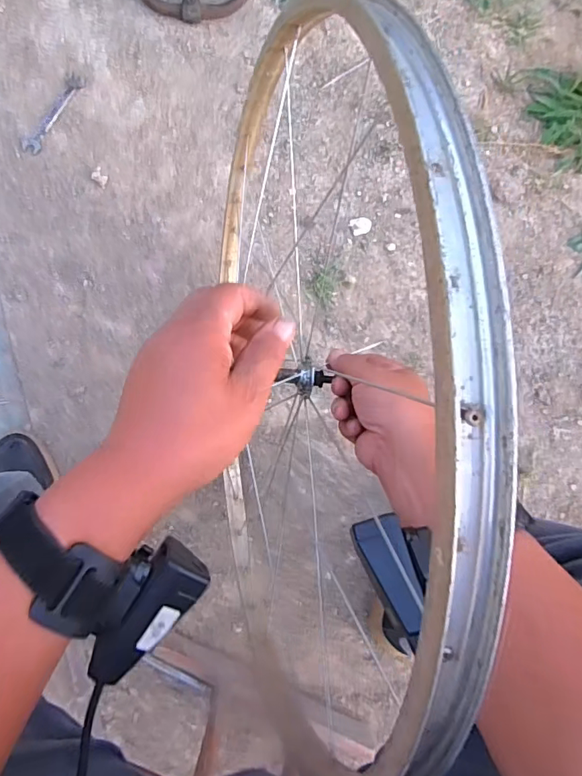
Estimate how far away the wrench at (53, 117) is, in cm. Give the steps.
Edges: (79, 76), (27, 153)
True size parallel to the image plane ≈ 15.0 cm
Size in pixels = √((79 − 27)² + (153 − 76)²) = 93 px
Focal length ≈ 490 px
Depth = focal length × true size ÷ size in pixels = 490 × 15.0 ÷ 93 = 79.0 cm
